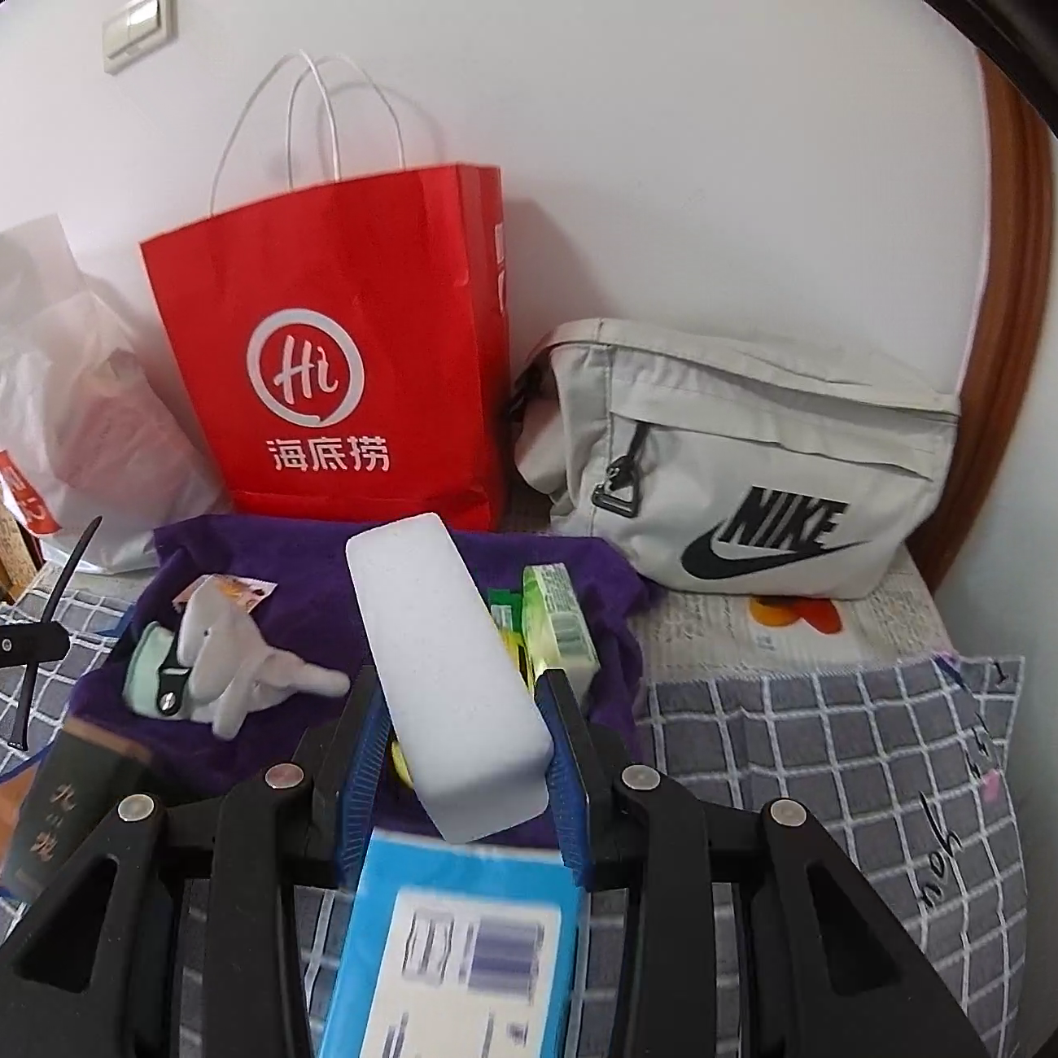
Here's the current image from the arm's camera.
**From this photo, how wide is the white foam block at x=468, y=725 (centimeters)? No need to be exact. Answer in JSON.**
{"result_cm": 3}

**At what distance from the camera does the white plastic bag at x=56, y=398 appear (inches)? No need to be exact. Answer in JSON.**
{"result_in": 10}

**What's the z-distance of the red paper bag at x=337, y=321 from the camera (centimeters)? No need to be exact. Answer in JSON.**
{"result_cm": 27}

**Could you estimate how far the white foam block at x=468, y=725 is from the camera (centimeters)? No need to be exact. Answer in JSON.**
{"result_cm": 10}

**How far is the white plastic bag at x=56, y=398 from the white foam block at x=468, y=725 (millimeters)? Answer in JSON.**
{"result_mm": 370}

